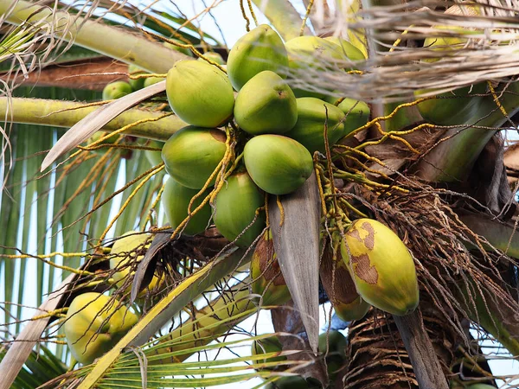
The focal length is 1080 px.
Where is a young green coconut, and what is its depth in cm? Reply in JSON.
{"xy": [381, 267], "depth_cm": 229.1}
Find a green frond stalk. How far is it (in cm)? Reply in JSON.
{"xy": [206, 325], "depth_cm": 287.2}
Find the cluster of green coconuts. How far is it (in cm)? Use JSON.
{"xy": [202, 149], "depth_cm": 236.3}
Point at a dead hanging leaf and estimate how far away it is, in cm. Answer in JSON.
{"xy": [299, 251], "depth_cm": 224.6}
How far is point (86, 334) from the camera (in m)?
2.736
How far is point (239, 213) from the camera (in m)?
2.378
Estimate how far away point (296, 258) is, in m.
2.236
